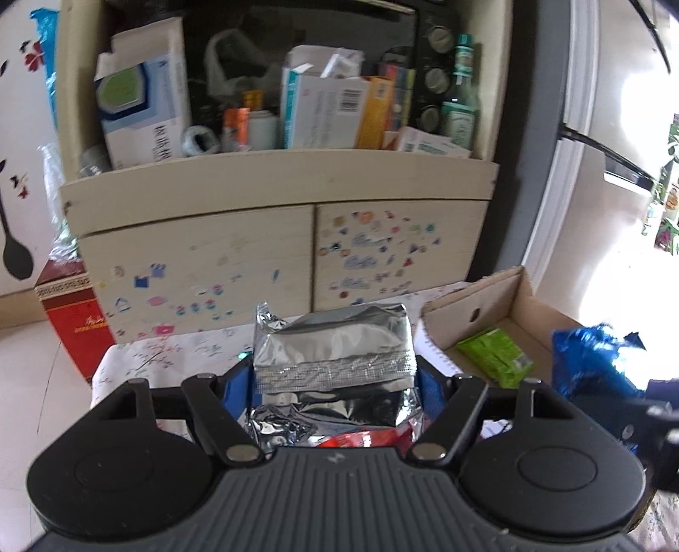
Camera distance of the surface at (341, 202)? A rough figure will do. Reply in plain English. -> The surface at (341, 202) sits about 35 centimetres away.
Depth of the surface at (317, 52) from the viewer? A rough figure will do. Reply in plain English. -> It's about 25 centimetres away.
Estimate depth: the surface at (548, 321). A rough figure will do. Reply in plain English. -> Somewhere near 35 centimetres.
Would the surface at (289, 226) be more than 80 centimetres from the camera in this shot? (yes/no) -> No.
